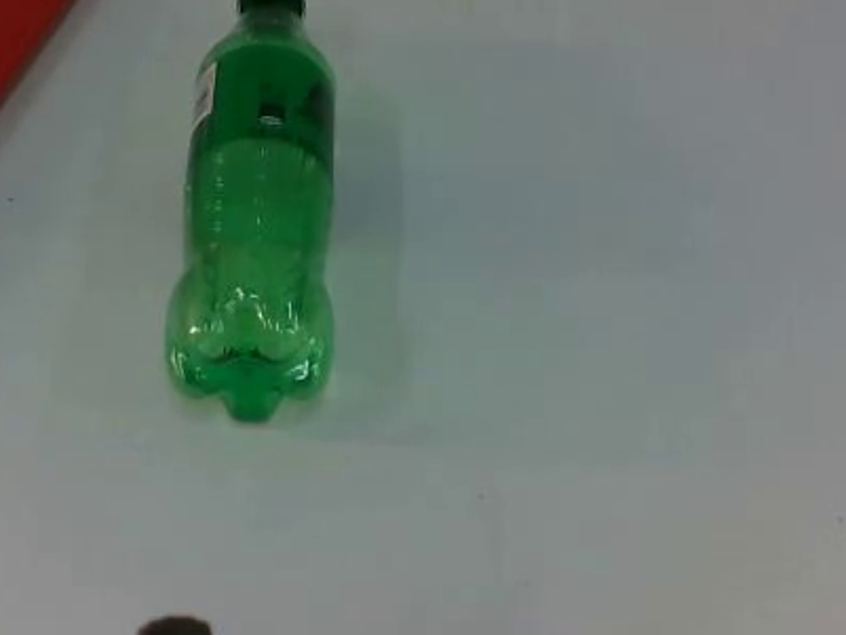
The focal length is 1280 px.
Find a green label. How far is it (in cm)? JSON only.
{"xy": [266, 89], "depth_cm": 51.5}
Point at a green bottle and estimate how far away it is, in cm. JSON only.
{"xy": [247, 321], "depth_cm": 45.0}
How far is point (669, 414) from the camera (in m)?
0.48
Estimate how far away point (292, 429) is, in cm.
48.1
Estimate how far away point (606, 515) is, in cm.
45.5
